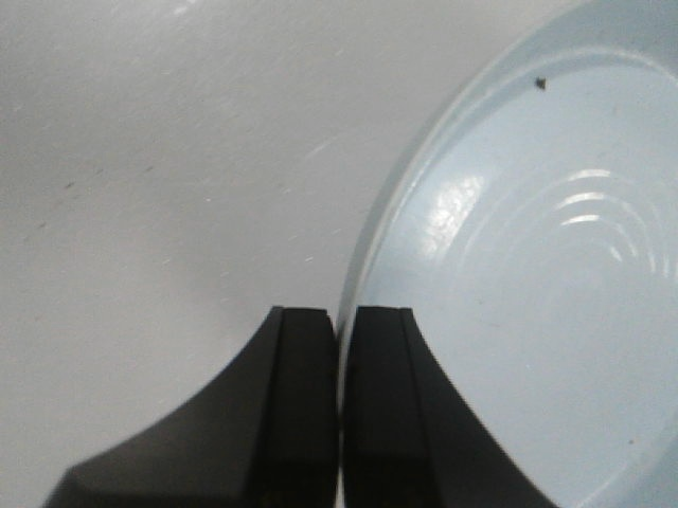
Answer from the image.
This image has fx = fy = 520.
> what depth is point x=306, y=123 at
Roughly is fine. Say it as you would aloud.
Twenty-two centimetres
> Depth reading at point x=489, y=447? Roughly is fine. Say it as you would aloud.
Seven centimetres
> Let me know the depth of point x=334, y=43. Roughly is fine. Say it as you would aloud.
Twenty-two centimetres
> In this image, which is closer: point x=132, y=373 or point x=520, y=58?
Point x=520, y=58
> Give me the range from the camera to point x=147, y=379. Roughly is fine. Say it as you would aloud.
Twenty-one centimetres
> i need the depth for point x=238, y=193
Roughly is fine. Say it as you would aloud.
Twenty-one centimetres
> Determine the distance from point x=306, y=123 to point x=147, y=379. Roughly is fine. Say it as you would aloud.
Twelve centimetres
